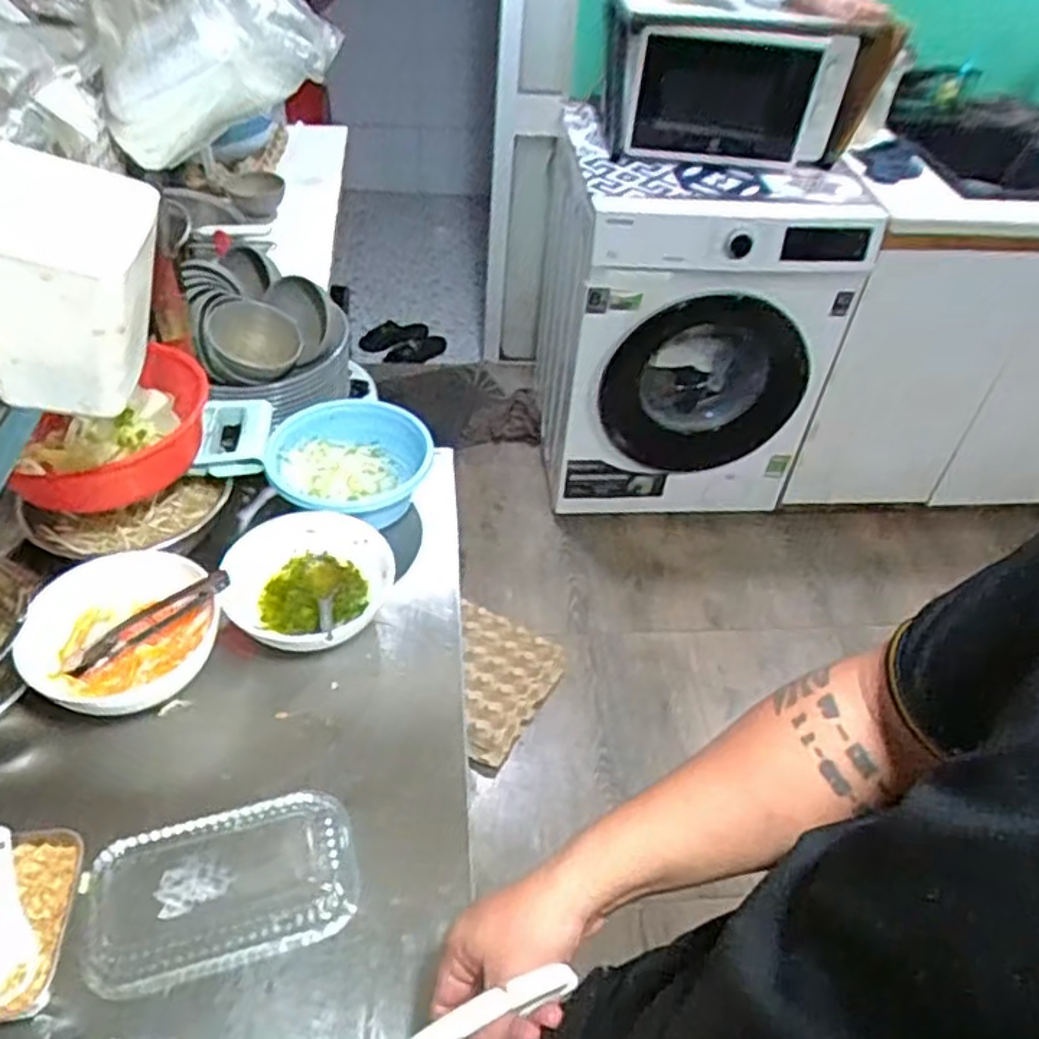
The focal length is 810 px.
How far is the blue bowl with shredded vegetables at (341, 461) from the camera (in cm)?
97.9
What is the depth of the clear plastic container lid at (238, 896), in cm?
66.0
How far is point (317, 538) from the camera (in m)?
0.83
